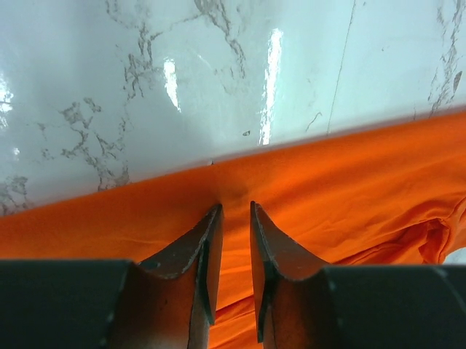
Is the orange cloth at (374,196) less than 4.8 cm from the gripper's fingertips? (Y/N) N
